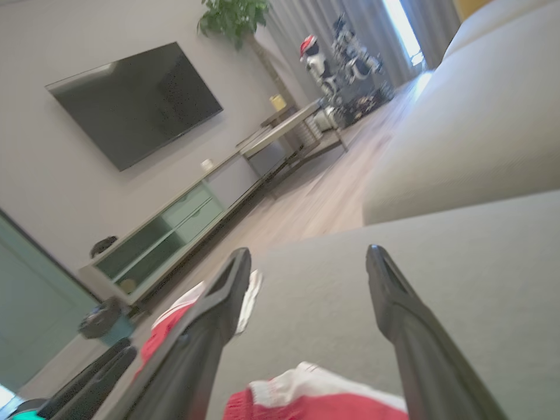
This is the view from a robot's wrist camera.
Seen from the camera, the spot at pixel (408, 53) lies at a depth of 3.3 m.
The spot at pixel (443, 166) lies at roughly 0.5 m from the camera.
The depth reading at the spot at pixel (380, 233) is 0.4 m.
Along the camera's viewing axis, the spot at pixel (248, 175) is 2.8 m out.
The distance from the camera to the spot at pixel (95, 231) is 2.2 m.
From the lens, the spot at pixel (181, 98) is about 2.8 m away.
